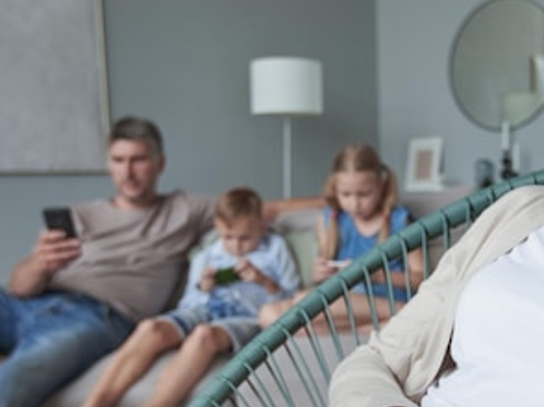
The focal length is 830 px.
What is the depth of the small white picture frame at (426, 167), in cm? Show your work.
Opposite edges: (423, 137), (423, 191)
Real span ≈ 33.6 cm
Span in pixels = 191 - 137 = 54 px
Distance from the camera = focal length × real span / span in pixels = 830 × 33.6 / 54 = 516.4 cm
